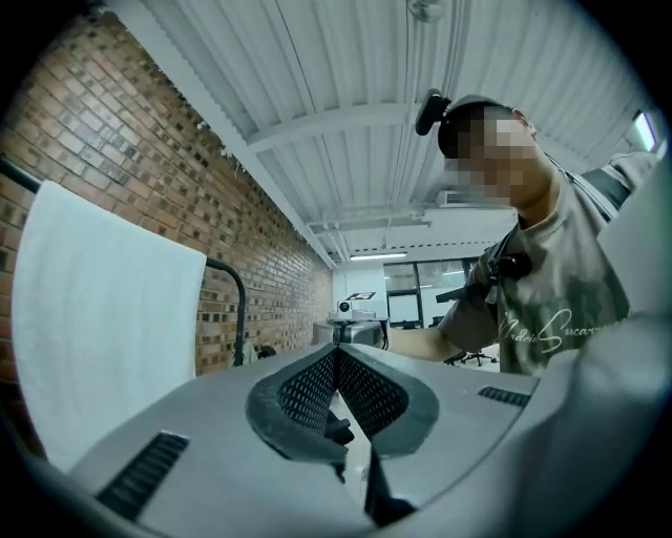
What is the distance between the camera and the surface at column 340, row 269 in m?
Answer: 4.21 m
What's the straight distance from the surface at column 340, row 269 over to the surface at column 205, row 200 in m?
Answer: 3.64 m
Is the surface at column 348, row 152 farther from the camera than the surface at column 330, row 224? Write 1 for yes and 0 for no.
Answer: 0
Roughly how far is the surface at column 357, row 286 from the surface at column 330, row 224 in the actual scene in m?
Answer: 2.12 m
